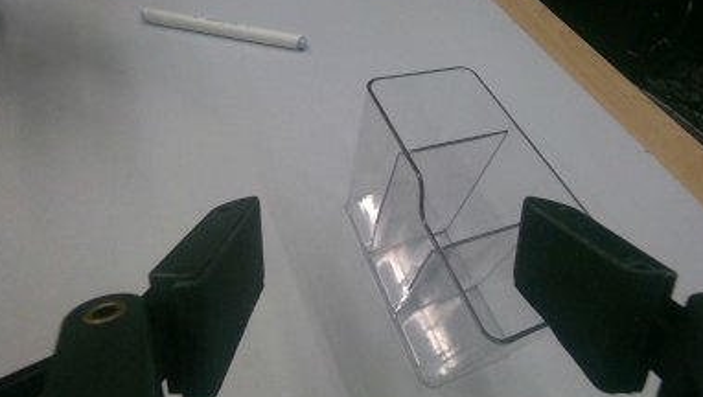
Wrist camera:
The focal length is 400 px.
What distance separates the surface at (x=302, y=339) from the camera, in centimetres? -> The camera is 21.7cm from the surface at (x=302, y=339).
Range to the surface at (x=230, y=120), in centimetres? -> Close to 30.4cm.
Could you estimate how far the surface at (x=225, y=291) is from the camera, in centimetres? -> The camera is 7.3cm from the surface at (x=225, y=291).
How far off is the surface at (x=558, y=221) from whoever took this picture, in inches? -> Maybe 3.4in.
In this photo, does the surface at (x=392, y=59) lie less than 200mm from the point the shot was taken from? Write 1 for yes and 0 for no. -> 0
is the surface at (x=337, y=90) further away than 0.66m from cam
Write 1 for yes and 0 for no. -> 0
